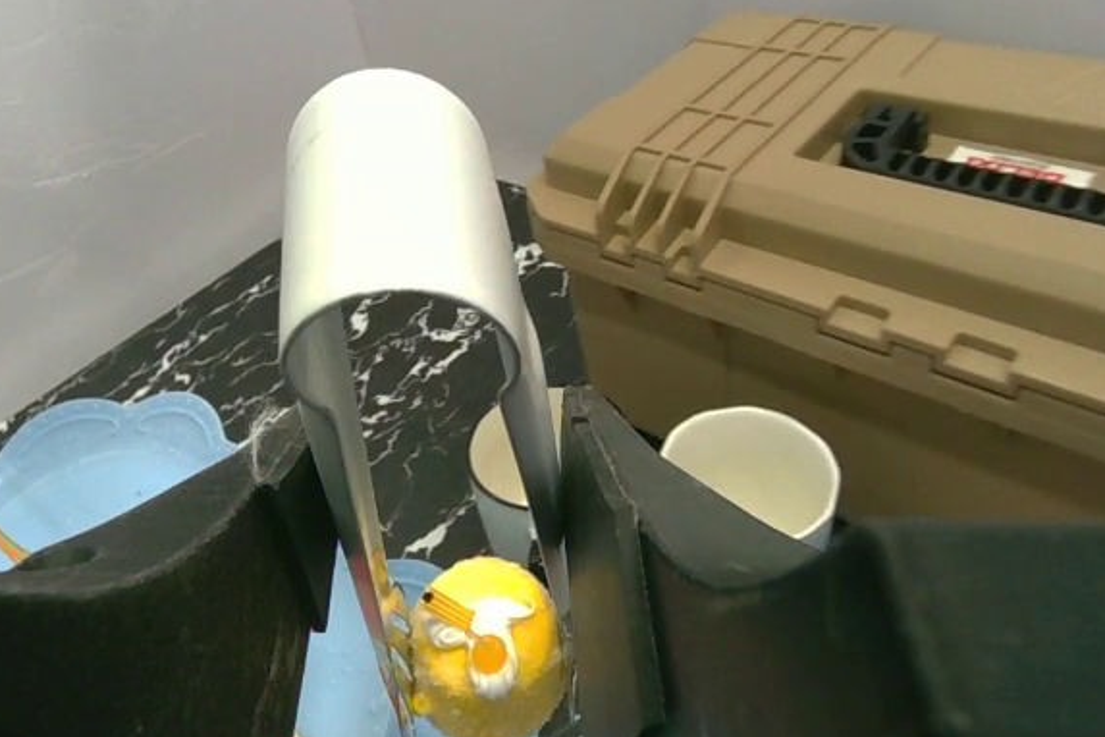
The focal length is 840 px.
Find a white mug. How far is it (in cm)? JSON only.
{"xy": [764, 462], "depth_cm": 40.1}
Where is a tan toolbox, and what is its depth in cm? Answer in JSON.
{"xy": [930, 240], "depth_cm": 33.7}
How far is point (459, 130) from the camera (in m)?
0.113
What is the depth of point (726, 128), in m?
0.428
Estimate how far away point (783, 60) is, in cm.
47.6
